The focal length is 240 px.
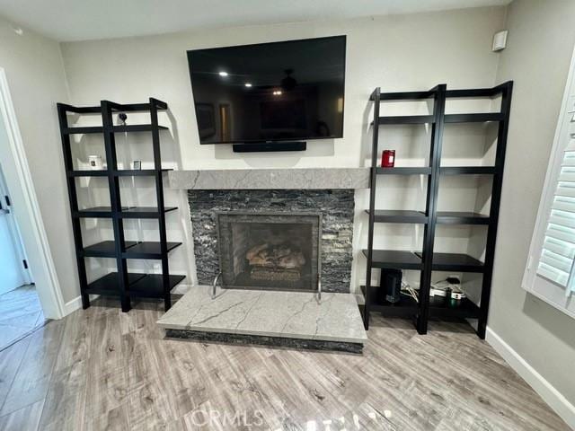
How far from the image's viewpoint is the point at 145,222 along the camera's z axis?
2.44 m

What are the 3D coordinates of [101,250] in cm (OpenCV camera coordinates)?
(-175, 33, 228)

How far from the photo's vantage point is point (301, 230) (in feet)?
7.49

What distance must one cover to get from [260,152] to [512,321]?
7.38ft

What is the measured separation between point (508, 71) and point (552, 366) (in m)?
1.90

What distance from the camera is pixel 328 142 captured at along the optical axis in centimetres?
208

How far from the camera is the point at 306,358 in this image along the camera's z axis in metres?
1.71

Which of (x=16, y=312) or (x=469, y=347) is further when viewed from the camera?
(x=16, y=312)

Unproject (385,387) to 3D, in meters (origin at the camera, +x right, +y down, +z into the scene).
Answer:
(0.60, 1.06, 1.48)

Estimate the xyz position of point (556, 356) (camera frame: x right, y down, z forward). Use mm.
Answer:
(1492, 785, 1340)

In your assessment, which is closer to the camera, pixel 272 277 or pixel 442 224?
pixel 442 224

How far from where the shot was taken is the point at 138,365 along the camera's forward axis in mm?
1670

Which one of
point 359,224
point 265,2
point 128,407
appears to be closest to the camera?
point 128,407

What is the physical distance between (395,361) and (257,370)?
958mm

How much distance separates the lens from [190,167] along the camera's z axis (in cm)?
226

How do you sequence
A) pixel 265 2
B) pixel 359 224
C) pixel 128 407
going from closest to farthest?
pixel 128 407, pixel 265 2, pixel 359 224

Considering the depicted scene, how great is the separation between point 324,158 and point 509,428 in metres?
1.99

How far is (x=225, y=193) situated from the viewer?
2.25 meters

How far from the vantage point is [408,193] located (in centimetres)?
209

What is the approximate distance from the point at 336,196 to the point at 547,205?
1300mm

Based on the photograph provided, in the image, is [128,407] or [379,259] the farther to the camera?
[379,259]

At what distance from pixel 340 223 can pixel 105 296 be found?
2.60 metres

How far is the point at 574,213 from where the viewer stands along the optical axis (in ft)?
3.96
